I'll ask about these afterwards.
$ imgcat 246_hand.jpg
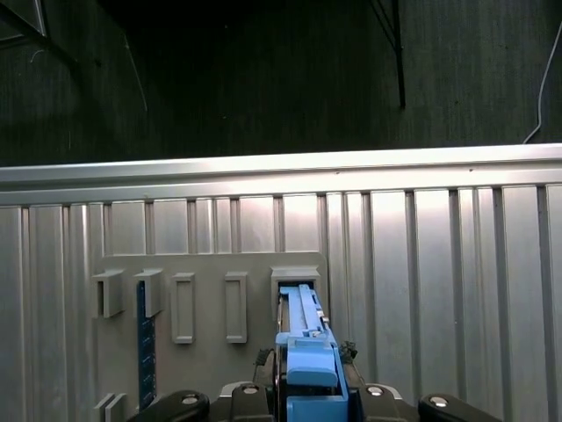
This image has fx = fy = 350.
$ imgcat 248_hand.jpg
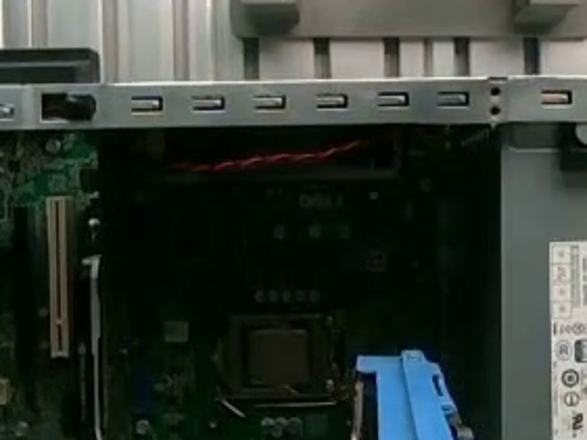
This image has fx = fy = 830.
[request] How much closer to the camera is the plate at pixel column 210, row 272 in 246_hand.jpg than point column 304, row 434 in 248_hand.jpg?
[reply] 14.8 centimeters
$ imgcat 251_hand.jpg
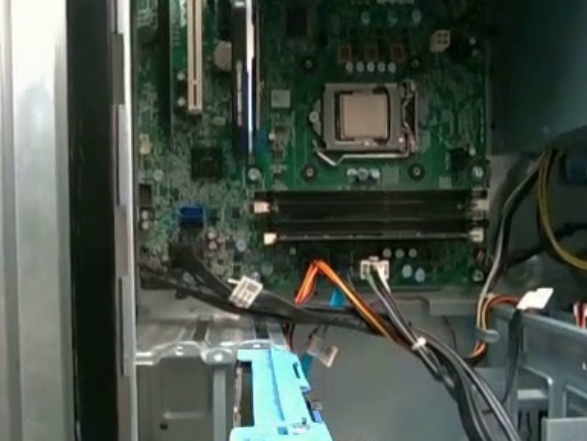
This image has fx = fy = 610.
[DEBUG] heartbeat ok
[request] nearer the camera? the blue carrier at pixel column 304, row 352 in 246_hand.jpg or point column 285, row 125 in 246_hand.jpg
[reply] the blue carrier at pixel column 304, row 352 in 246_hand.jpg
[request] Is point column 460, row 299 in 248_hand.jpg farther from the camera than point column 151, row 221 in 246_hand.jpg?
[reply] yep
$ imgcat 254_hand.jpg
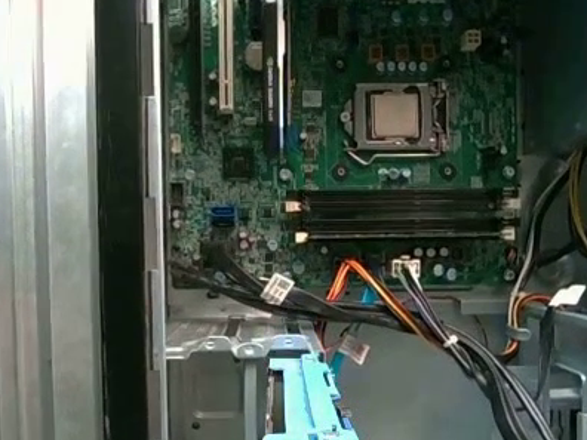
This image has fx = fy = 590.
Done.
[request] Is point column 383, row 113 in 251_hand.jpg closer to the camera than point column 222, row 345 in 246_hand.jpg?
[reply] nope
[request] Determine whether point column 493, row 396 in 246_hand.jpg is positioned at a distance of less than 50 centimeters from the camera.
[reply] yep
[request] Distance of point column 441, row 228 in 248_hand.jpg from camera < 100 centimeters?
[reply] yep
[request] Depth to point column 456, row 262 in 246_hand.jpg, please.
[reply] 31.1 centimeters
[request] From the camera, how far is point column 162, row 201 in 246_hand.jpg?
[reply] 31.6 centimeters
